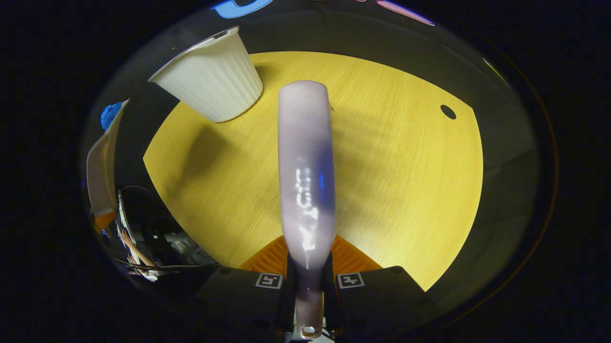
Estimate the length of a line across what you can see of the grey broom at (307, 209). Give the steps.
True size ≈ 3.5 cm
Opposite edges: (280, 211), (335, 209)
Apparent size = √((335 − 280)² + (211 − 209)²) = 55 px
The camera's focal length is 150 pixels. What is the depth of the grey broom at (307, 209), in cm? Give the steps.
Distance = focal length × true size / apparent size = 150 × 3.5 / 55 = 9.5 cm
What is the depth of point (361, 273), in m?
0.06
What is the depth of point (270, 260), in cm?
8.9
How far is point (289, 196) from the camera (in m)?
0.09
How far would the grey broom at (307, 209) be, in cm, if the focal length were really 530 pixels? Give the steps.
Distance = focal length × true size / apparent size = 530 × 3.5 / 55 = 33.7 cm
